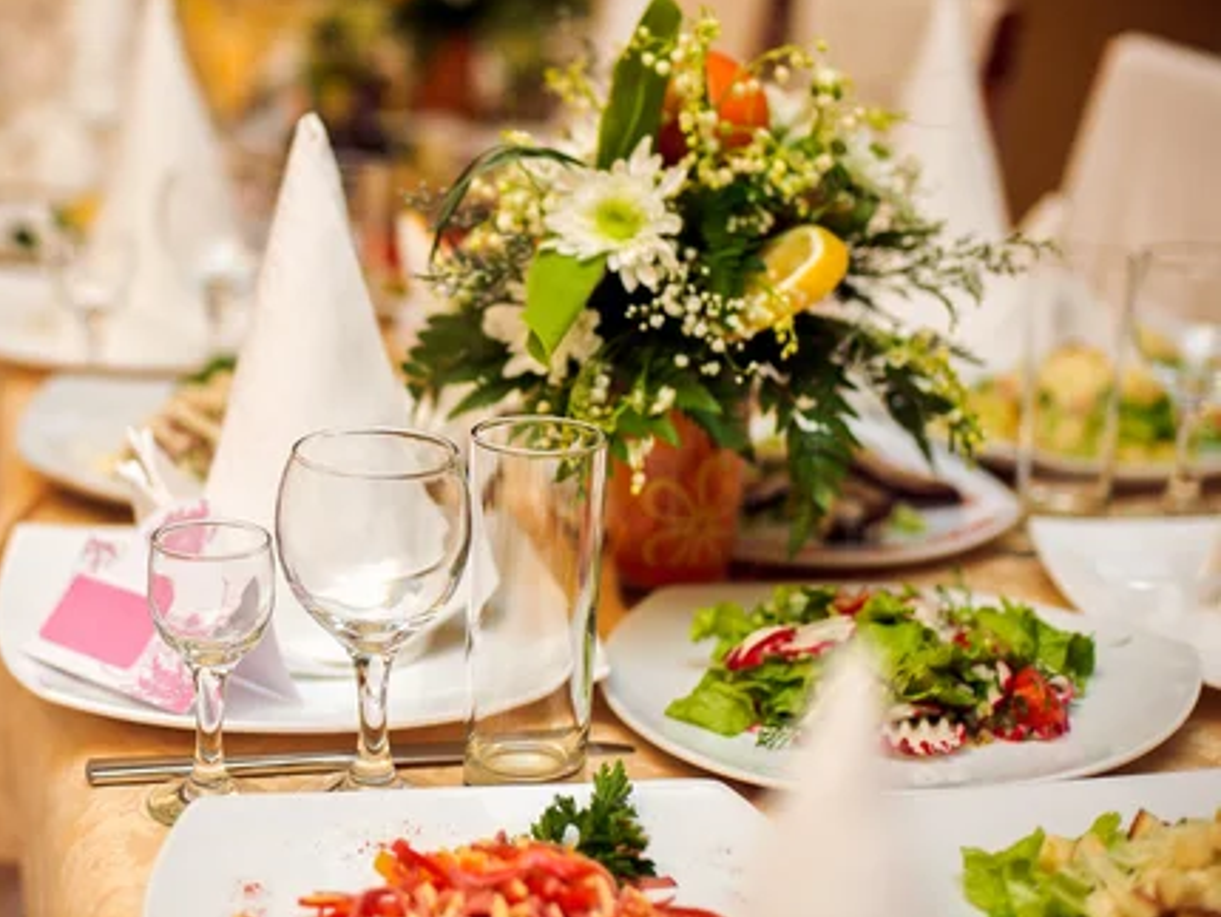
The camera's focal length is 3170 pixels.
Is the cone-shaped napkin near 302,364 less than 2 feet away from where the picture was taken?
no
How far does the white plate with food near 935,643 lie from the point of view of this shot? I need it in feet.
around 4.3 feet
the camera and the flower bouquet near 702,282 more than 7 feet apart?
no
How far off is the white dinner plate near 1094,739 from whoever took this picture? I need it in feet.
around 4.3 feet
